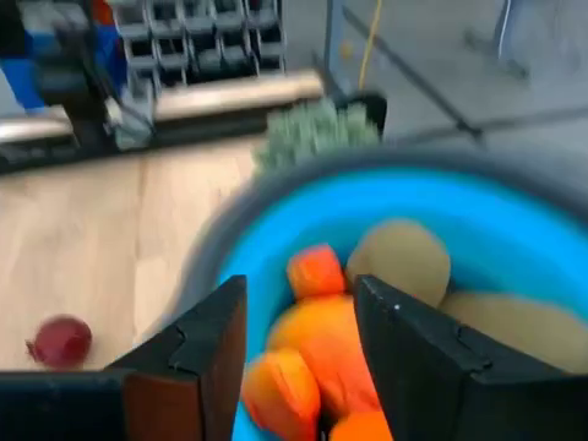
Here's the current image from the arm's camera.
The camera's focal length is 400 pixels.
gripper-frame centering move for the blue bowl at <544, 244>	Right 12.8 cm; down 2.2 cm.
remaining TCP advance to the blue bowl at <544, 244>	8.1 cm.
